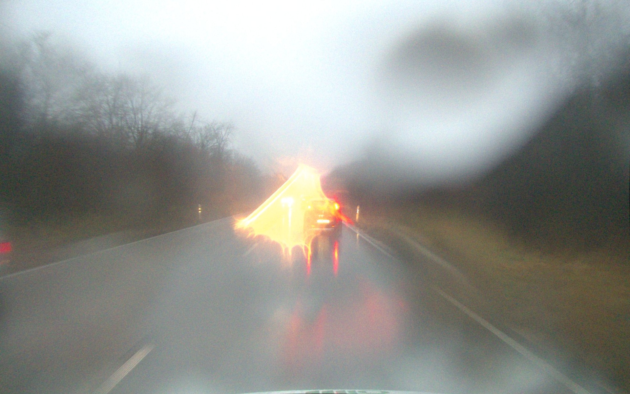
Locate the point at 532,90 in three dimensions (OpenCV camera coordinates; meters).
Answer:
(7.49, -3.47, 18.74)

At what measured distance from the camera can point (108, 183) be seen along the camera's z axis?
2637cm

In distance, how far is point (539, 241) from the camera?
17041mm

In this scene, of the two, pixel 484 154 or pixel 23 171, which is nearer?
pixel 23 171

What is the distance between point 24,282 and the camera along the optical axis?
486 cm

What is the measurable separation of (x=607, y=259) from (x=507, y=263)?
2.31 meters

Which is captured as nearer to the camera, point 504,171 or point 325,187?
point 325,187

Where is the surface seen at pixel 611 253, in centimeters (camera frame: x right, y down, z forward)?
(703, 137, 1280)

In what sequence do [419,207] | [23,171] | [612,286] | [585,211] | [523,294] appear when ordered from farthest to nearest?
[419,207] → [23,171] → [585,211] → [612,286] → [523,294]

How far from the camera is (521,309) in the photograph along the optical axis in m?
7.22

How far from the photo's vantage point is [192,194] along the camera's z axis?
44.4 meters

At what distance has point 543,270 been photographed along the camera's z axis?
11.0 metres

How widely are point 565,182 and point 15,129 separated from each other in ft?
63.0

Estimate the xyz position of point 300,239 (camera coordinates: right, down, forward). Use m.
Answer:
(-0.81, 1.78, 21.72)

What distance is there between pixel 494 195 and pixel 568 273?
12.2 metres

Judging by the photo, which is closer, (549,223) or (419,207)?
(549,223)

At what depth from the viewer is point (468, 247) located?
17929 millimetres

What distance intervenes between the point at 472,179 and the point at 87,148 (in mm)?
18475

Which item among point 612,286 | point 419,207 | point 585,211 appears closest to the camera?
point 612,286

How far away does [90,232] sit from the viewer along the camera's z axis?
68.6 feet

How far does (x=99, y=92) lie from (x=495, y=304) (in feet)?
76.7

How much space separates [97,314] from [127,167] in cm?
2622

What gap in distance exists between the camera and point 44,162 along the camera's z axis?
1970 cm
